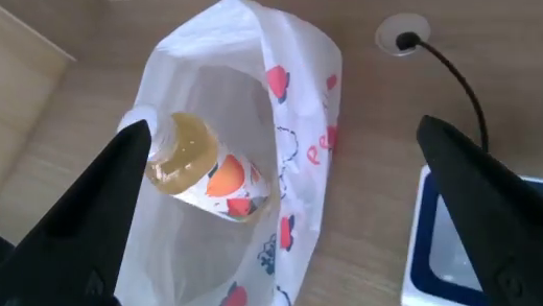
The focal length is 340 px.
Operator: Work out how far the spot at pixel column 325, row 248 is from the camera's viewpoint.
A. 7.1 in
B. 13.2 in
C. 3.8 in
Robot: B
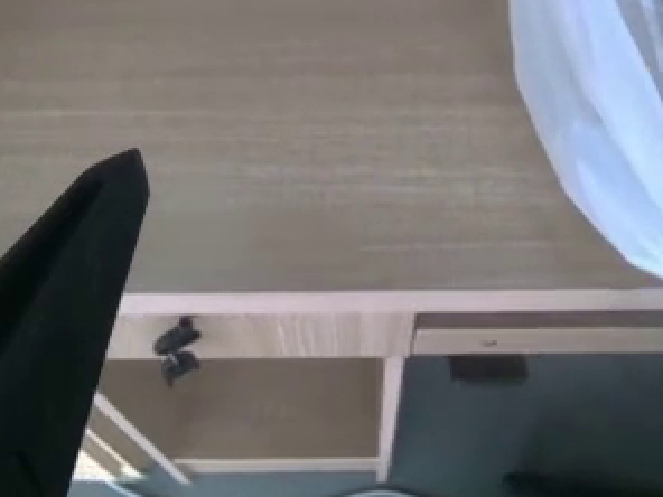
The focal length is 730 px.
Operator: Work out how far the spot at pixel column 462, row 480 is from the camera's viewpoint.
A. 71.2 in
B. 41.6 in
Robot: B
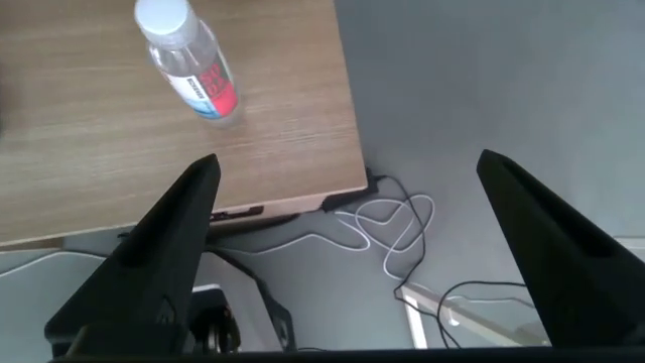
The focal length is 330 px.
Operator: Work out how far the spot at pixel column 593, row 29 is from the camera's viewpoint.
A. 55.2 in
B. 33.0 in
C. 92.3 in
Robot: A
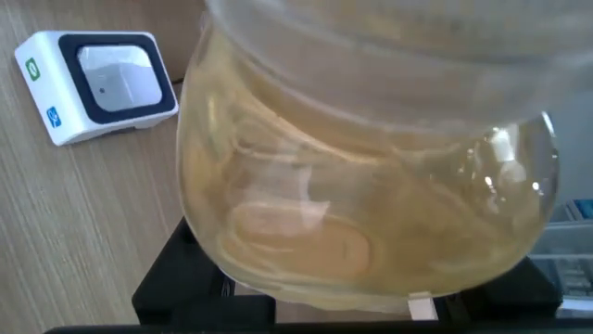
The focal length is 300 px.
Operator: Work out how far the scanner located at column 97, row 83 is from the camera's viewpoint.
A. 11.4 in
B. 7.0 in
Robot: A
